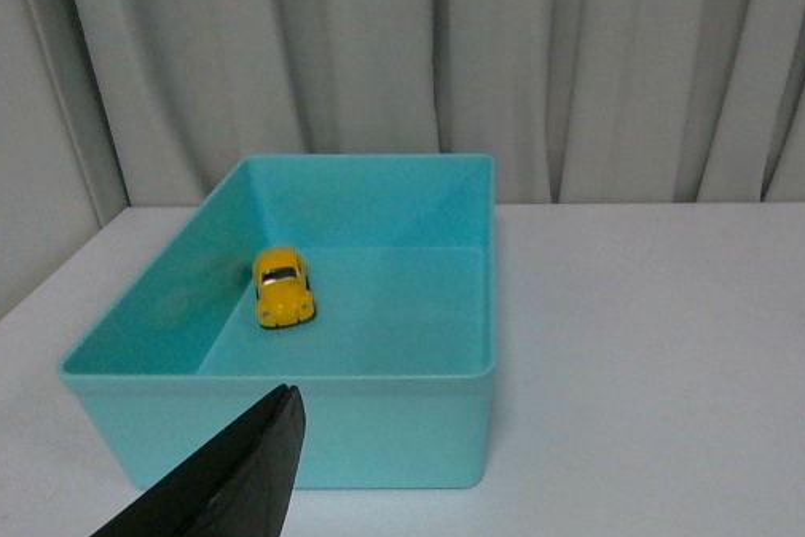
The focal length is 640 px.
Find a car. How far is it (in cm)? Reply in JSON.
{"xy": [282, 289], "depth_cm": 51.7}
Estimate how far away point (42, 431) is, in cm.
42.9
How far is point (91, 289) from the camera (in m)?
0.600
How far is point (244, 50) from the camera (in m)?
0.610
